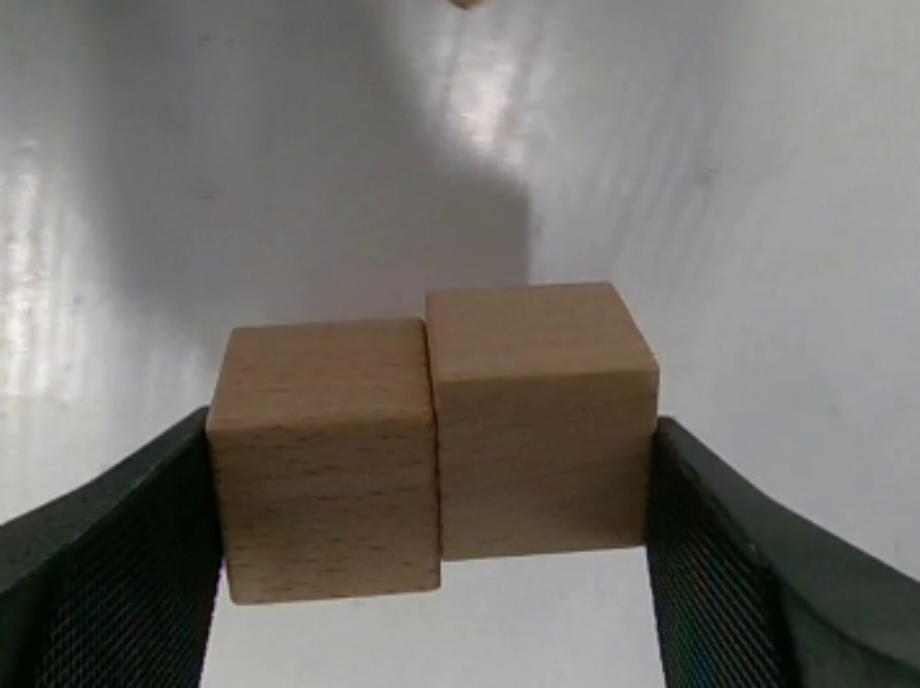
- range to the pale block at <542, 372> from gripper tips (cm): 2.4
